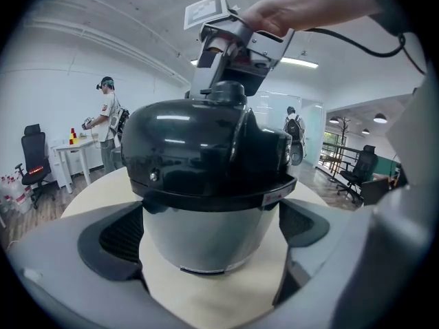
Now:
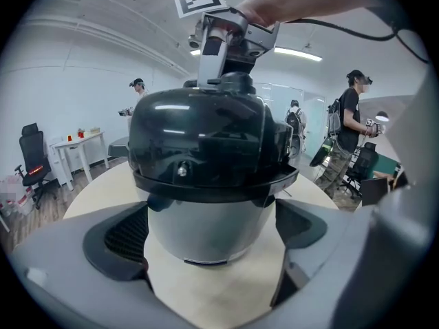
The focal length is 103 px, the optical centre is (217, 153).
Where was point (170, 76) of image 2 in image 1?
[171, 85]
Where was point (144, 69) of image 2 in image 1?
[146, 78]
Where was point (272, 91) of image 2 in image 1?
[270, 99]
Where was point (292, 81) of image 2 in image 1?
[289, 89]
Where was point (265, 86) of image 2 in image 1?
[263, 94]
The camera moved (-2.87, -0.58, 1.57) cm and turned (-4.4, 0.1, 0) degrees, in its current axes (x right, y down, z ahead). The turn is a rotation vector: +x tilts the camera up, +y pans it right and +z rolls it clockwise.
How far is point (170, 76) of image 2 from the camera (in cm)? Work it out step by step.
Same point in image 1: (171, 85)
Lens distortion: too large to triangulate
Depth ≈ 326.5 cm
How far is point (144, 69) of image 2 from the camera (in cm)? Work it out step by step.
Same point in image 1: (146, 78)
Lens distortion: too large to triangulate
Depth ≈ 224.1 cm
